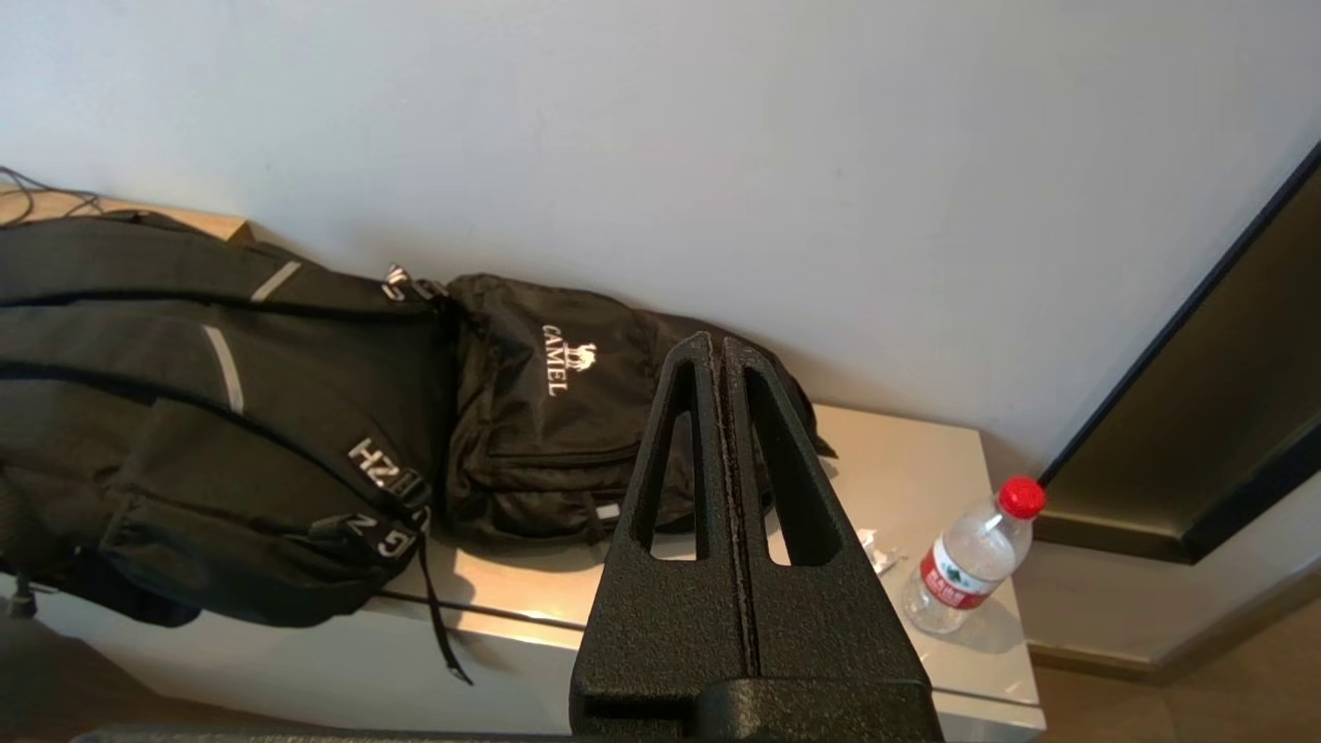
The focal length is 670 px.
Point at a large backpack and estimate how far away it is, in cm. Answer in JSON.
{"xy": [227, 375], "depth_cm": 48.7}
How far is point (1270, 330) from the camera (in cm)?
68.9
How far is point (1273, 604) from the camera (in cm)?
100.7
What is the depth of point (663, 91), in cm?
58.4
